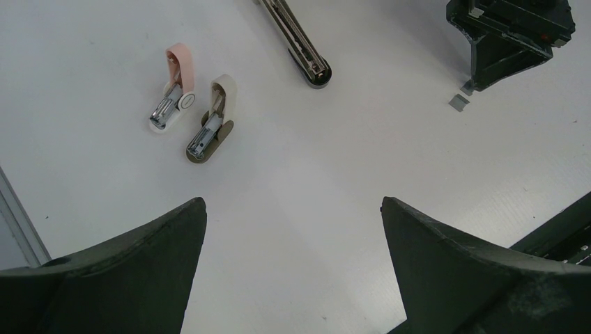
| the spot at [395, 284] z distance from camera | 32.7 cm |
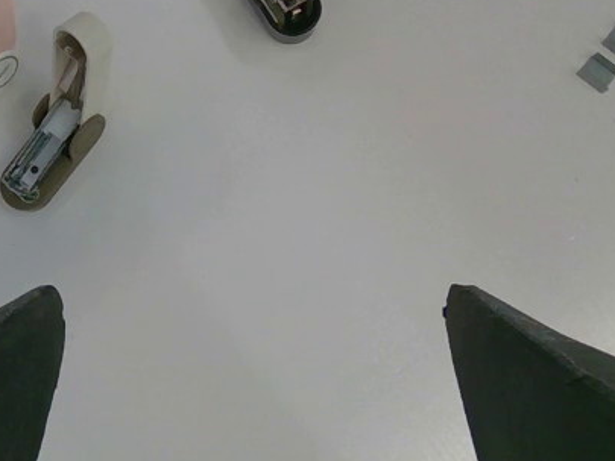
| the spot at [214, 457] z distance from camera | 33.1 cm |
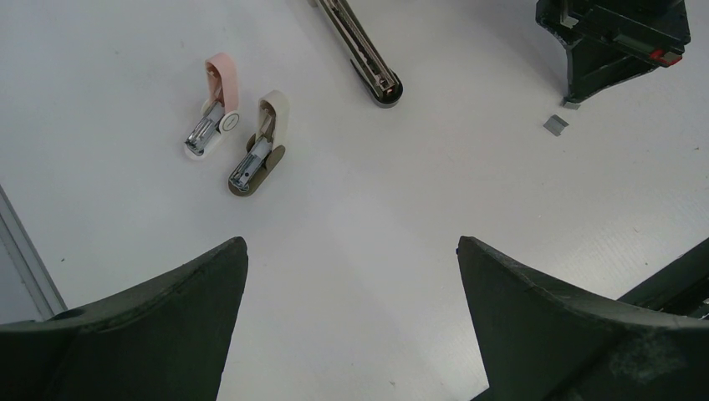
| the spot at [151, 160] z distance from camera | 36.6 cm |
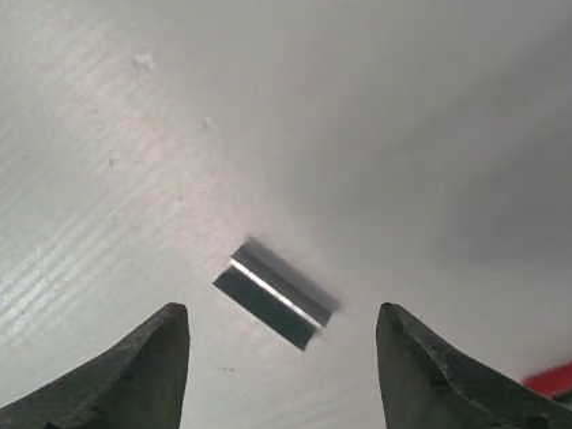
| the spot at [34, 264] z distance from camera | 21.0 cm |
